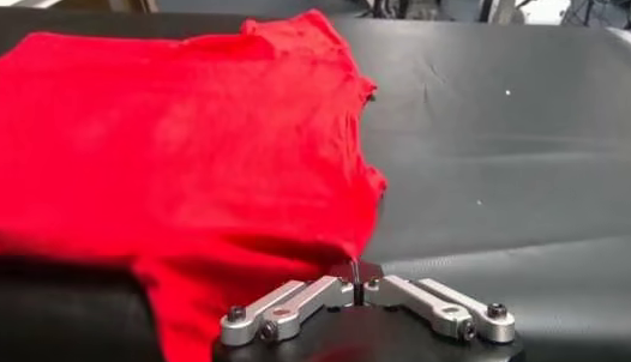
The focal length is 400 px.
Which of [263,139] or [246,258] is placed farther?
[263,139]

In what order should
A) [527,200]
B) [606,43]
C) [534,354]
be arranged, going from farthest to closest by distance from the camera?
[606,43]
[527,200]
[534,354]

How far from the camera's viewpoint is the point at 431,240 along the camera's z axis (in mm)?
321

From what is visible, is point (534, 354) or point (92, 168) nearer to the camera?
point (534, 354)

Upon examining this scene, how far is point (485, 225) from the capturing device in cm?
33.2

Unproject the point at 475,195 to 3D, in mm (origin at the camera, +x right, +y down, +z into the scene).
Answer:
(148, 14, 358)

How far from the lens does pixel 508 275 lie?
293 millimetres

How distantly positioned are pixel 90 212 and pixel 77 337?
9.6cm

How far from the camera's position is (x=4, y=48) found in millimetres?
607

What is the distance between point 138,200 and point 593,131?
477 mm

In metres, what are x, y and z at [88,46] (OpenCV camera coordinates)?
(-0.322, -0.191, 0.569)

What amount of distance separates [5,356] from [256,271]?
0.575ft

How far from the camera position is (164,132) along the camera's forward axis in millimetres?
402

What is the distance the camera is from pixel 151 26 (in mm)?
667

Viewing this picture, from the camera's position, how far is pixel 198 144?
38.4 cm

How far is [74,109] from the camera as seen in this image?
44.3cm

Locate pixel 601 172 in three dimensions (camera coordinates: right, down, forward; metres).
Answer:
(0.287, -0.009, 0.379)

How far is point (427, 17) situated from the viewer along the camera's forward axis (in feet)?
9.035

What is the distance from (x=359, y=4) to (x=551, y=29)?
2712 millimetres

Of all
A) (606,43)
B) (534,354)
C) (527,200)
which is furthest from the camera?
(606,43)

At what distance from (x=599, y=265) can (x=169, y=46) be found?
0.553 m

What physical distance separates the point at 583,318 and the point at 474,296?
0.245 ft
